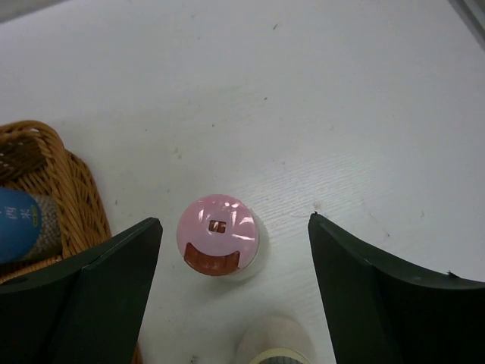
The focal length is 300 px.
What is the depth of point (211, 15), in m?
0.342
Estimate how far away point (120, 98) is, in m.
0.321
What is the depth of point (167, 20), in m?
0.344
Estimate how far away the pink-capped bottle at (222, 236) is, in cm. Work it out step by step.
True size ≈ 4.6 cm
Opposite edges: (218, 276), (228, 195)
Size in the image = √((228 - 218)² + (276 - 195)²) = 82 px
Depth = focal length × true size / size in the image = 300 × 4.6 / 82 = 16.8 cm
